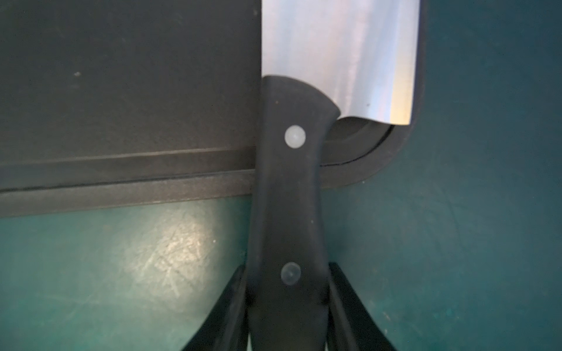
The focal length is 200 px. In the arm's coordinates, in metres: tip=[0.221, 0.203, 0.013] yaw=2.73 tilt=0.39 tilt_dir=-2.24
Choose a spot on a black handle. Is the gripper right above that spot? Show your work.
Black handle: pixel (287, 306)
Going straight down, the gripper lands at: (289, 286)
Gap right in the picture ≈ -0.004 m
Gap up in the picture ≈ 0.010 m (measured in the arm's xy plane; from this camera angle, the point appears below the landing spot)
Picture right, in the arm's axes = (cos(yaw), sin(yaw)) = (cos(2.73), sin(2.73)) = (-0.916, 0.400)
Picture up, in the arm's axes = (-sin(yaw), cos(yaw)) = (-0.400, -0.916)
Move = gap right × picture right + gap up × picture up = -0.004 × (-0.916, 0.400) + 0.010 × (-0.400, -0.916) = (0.000, -0.011) m
Target = tip + move = (0.221, 0.203) + (0.000, -0.011) = (0.221, 0.192) m
Distance to move = √(0.000² + (-0.011)²) = 0.011 m
Lined up (within 0.02 m)? 0.011 < 0.02, so yes
